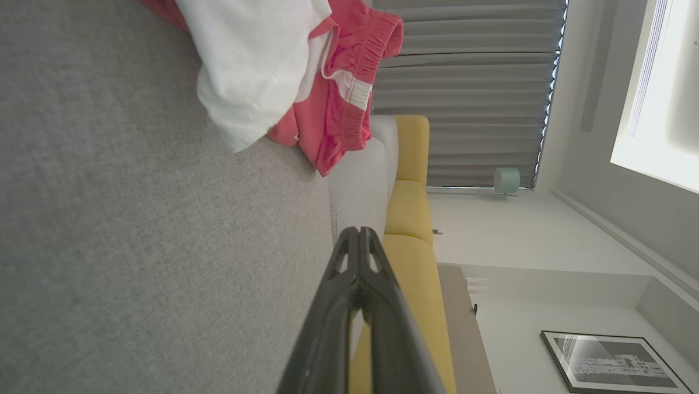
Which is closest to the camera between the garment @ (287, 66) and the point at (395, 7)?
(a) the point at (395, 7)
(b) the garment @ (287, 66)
(b) the garment @ (287, 66)
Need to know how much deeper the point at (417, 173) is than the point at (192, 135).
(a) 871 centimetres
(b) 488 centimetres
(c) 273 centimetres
(c) 273 centimetres
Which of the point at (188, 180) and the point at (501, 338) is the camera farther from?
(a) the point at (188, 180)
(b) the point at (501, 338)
(b) the point at (501, 338)
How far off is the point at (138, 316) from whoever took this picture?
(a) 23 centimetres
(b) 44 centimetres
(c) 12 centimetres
(c) 12 centimetres
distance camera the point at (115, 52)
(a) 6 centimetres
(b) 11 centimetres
(b) 11 centimetres
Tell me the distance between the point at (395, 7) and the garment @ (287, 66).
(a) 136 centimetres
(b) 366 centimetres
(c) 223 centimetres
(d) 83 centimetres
(b) 366 centimetres
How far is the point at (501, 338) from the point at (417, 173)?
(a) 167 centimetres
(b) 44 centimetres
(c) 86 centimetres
(a) 167 centimetres
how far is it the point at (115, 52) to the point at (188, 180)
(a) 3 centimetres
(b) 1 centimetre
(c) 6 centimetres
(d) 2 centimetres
(c) 6 centimetres
